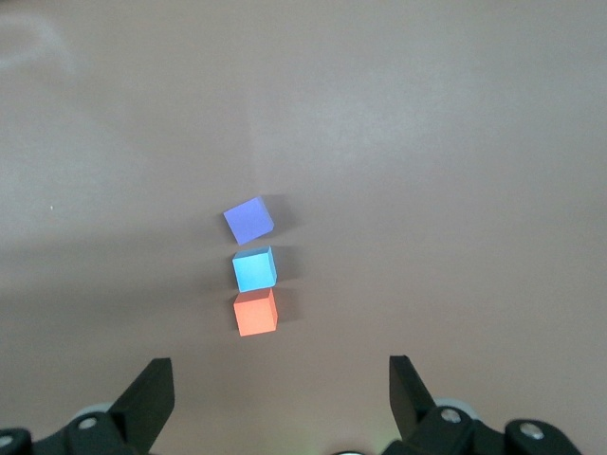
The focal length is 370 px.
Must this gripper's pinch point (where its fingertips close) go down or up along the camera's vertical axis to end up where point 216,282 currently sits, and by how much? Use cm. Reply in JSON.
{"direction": "down", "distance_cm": 4.1}

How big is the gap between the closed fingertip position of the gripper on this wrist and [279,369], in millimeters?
592

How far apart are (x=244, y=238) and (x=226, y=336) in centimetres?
22.3

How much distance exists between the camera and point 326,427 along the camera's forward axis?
0.739 m

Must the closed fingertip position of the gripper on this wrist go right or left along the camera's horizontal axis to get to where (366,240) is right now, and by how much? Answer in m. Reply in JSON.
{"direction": "right", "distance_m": 0.121}

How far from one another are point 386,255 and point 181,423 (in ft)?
1.737

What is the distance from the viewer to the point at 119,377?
0.715 meters

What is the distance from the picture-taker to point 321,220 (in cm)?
66.1

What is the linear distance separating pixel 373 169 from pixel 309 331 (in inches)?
12.79

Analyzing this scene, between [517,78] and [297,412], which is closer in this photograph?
[517,78]

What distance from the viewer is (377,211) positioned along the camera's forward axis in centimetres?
65.9

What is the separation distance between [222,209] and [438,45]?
462 mm

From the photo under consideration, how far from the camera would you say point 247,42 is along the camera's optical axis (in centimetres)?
60.5

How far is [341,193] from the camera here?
653mm

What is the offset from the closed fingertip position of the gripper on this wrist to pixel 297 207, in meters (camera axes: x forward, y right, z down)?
(0.493, -0.004, -0.099)

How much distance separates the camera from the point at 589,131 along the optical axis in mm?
635

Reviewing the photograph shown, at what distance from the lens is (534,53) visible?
2.003ft

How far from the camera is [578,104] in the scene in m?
0.626

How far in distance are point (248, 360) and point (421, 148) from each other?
51.1cm

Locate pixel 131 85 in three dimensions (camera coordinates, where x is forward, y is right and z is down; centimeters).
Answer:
(61.6, -29.5, -24.3)

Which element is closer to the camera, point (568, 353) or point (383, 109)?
point (383, 109)

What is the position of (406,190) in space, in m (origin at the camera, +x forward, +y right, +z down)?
(0.652, 0.178, -0.069)

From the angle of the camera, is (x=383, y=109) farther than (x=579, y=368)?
No

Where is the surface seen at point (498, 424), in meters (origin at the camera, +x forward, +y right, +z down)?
(0.739, 0.392, 0.398)

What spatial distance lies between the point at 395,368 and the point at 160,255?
59.9 centimetres
